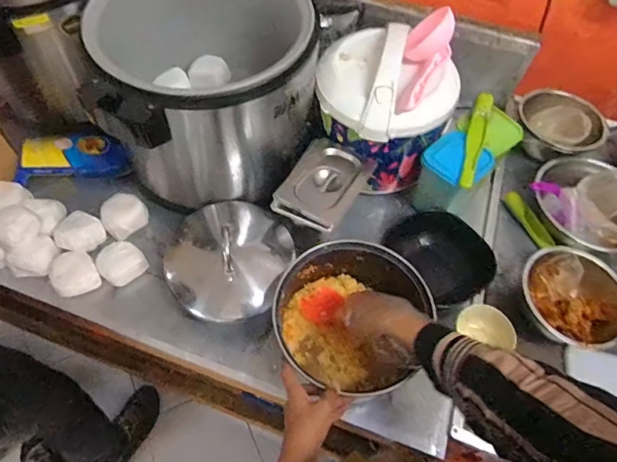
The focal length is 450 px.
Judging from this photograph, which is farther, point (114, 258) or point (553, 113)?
point (553, 113)

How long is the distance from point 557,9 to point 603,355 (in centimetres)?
88.5

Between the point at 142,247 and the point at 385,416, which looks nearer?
the point at 385,416

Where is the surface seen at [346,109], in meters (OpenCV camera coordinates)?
(0.063, -0.207, 0.765)

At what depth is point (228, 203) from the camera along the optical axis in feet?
2.817

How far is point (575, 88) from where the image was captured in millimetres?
1457

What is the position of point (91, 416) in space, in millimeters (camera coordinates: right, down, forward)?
(-649, 553, 1291)

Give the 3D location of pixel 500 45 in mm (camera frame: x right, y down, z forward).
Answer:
(395, -386, 954)

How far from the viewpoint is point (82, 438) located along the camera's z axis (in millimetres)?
1279

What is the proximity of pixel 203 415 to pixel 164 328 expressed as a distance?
0.751 meters

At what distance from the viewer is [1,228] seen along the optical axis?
76.9 centimetres

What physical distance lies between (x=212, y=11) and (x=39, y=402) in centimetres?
115.6

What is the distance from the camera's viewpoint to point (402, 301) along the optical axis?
2.035 feet

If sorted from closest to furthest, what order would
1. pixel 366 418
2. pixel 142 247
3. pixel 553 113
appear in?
pixel 366 418
pixel 142 247
pixel 553 113

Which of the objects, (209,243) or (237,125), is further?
(209,243)

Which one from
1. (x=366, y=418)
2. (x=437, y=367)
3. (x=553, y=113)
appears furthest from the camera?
(x=553, y=113)

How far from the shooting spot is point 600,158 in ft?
3.108

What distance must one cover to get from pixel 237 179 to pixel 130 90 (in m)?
0.270

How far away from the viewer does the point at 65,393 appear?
1272mm

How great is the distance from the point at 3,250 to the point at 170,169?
327mm

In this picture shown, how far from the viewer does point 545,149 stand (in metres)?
0.978

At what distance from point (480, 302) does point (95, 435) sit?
116.0 cm

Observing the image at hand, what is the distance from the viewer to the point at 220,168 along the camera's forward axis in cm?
81.6
